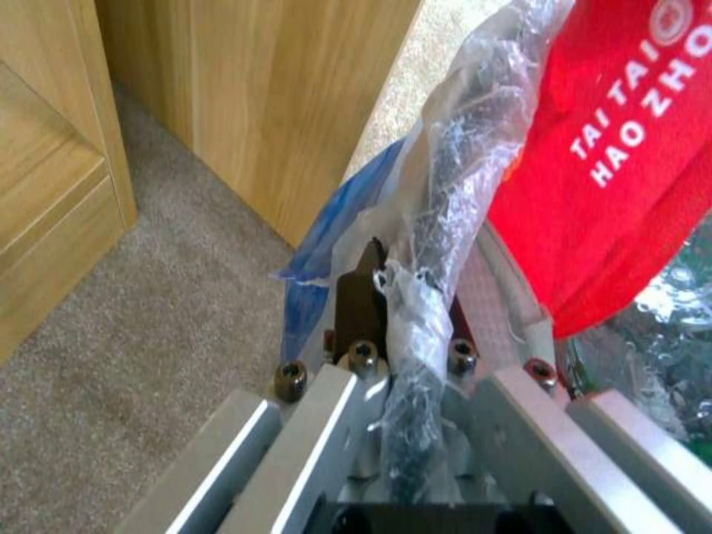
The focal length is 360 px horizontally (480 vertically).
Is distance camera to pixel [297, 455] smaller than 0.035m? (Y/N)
N
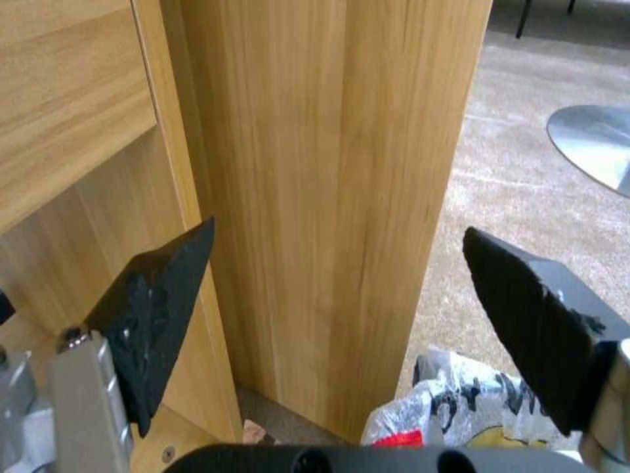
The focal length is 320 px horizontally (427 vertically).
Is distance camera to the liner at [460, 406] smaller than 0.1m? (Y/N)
N
